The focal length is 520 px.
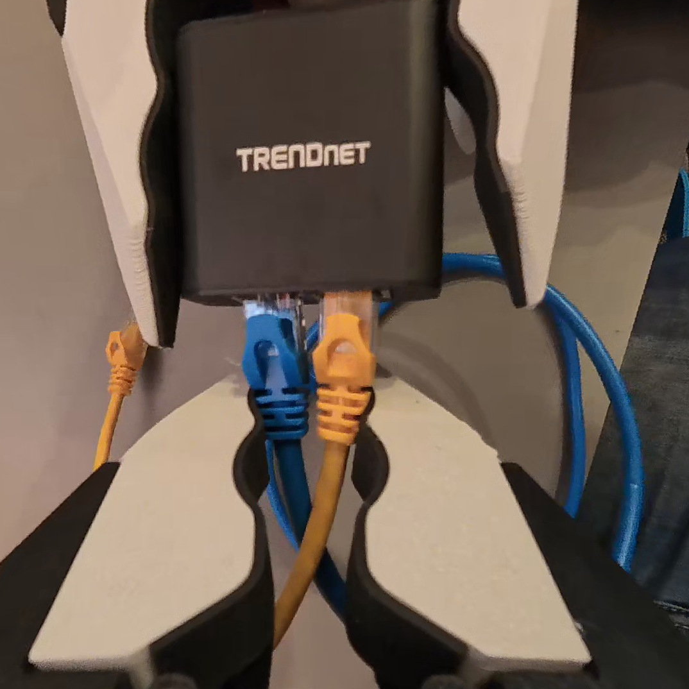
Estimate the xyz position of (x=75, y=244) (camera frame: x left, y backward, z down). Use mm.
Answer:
(128, -246, -44)

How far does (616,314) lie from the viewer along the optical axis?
0.856 feet

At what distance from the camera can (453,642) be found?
60 millimetres

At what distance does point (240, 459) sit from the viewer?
91 millimetres

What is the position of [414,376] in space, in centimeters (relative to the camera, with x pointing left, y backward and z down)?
(-3.3, -25.1, 1.8)

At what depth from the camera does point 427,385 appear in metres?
0.251

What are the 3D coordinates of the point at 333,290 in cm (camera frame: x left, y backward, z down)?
(0.2, -10.1, -0.9)

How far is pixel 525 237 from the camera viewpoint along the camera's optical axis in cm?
9.9

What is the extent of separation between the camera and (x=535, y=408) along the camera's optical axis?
0.254m

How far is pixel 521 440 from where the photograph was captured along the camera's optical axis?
0.252 meters

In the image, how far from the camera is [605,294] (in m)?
0.261

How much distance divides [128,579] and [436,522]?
0.152 ft

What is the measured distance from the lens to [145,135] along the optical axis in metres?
0.106
